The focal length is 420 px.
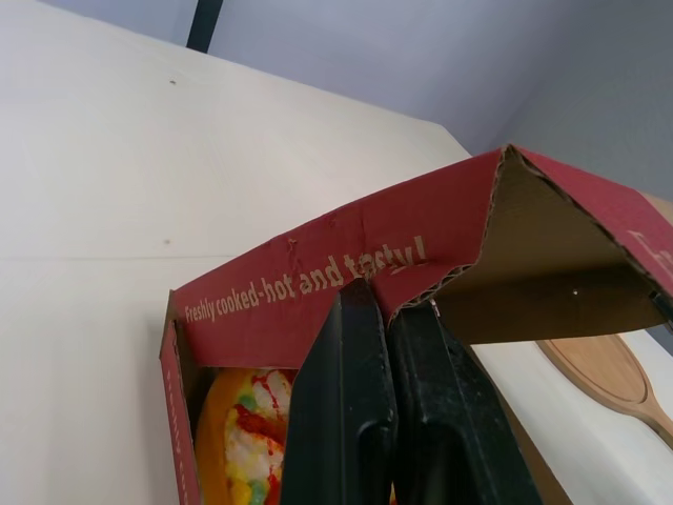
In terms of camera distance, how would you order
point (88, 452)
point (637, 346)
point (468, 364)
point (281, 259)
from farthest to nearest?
point (637, 346) > point (88, 452) > point (281, 259) > point (468, 364)

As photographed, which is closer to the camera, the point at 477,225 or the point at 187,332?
the point at 477,225

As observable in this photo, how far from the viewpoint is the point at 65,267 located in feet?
0.807

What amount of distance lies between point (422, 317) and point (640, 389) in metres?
0.558

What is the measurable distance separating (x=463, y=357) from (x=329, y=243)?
5.0 cm

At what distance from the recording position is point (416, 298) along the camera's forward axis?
2.98 inches

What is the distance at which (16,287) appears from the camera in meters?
0.223

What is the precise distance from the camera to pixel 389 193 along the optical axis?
90 millimetres

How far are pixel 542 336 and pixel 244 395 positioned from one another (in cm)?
15.4

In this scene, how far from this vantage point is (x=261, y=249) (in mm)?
130

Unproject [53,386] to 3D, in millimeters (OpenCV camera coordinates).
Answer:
(-138, 65, 198)

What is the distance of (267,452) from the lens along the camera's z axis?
0.605 feet

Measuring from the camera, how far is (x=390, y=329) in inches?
2.86

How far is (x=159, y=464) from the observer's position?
0.199 metres

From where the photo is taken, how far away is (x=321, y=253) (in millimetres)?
110

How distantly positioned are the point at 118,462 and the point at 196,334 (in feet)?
0.226

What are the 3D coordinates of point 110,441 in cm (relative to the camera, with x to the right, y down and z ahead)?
(-10.8, 8.9, 19.4)

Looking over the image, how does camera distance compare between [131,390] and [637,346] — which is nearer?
[131,390]

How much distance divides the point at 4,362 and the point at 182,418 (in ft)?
0.300

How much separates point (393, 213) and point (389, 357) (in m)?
0.033

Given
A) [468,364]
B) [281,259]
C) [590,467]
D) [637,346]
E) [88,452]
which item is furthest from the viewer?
[637,346]

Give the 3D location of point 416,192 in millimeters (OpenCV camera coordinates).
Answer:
(16, -12, 84)

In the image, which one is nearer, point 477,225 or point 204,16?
point 477,225
